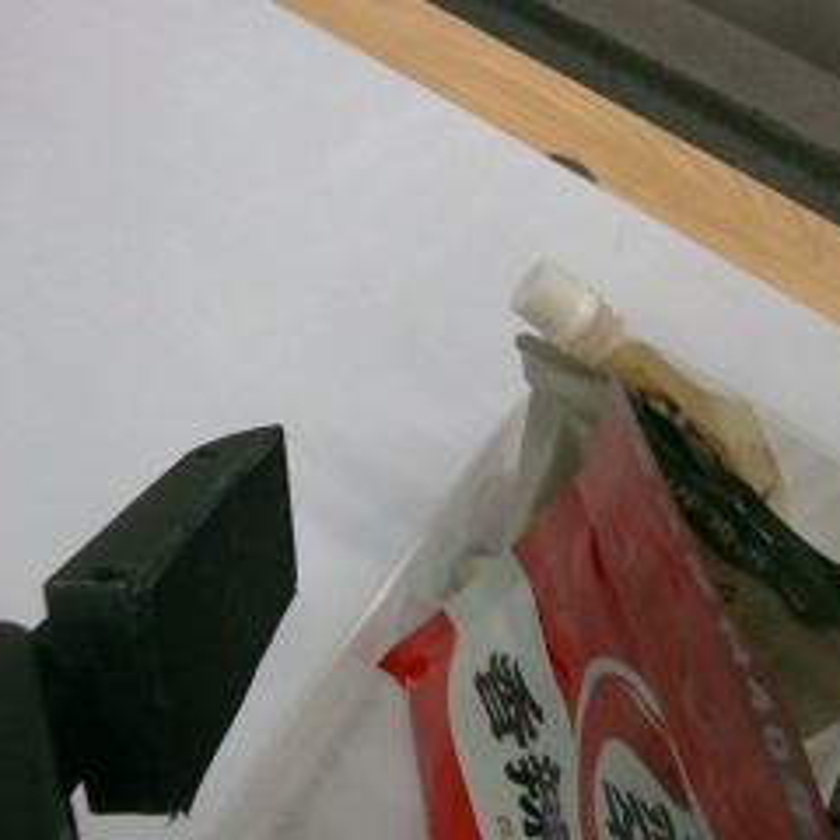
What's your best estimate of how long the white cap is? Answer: 29 millimeters.
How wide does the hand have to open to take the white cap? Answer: 17 millimeters.
